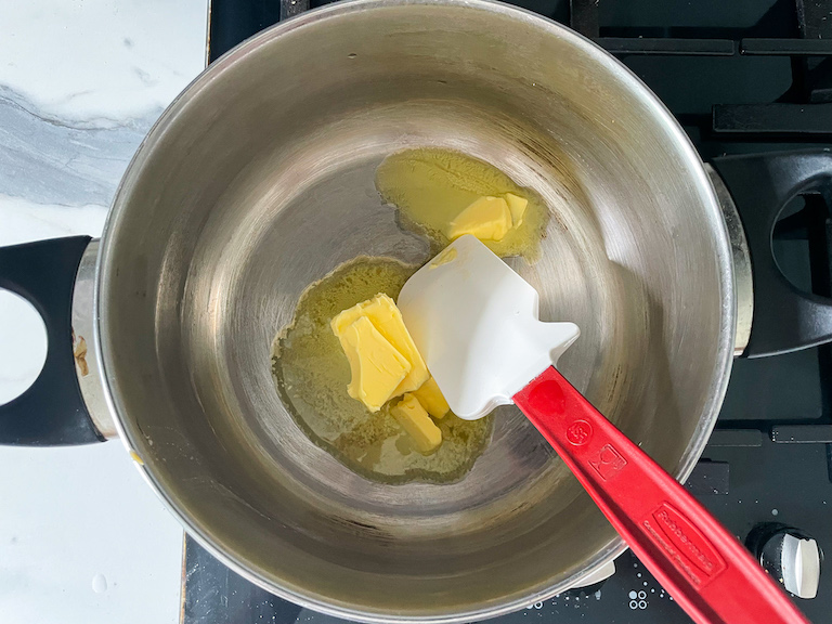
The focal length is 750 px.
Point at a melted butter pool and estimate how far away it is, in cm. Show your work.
Pixel: (341, 413)
Edge pixels: (302, 296), (419, 480)
Span in the image = sqrt((419 - 302)**2 + (480 - 296)**2) = 218 px
Physical span ~ 11.9 cm
Distance = focal length * physical span / span in the image = 750 * 11.9 / 218 = 40.9 cm
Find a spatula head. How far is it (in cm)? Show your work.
Pixel: (478, 328)
Edge pixels: (434, 259), (519, 389)
Span in the image = sqrt((519 - 434)**2 + (389 - 259)**2) = 155 px
Physical span ~ 7.9 cm
Distance = focal length * physical span / span in the image = 750 * 7.9 / 155 = 38.2 cm
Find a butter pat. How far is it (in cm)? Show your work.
Pixel: (390, 334)
Edge pixels: (361, 302), (424, 382)
Span in the image = sqrt((424 - 361)**2 + (382 - 302)**2) = 102 px
Physical span ~ 5.1 cm
Distance = focal length * physical span / span in the image = 750 * 5.1 / 102 = 37.5 cm
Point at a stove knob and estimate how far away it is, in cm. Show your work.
Pixel: (789, 557)
Edge pixels: (757, 527), (817, 594)
Span in the image = sqrt((817 - 757)**2 + (594 - 527)**2) = 90 px
Physical span ~ 4.1 cm
Distance = focal length * physical span / span in the image = 750 * 4.1 / 90 = 34.2 cm
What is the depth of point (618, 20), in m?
0.372
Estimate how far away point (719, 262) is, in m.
0.308
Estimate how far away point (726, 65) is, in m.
0.370
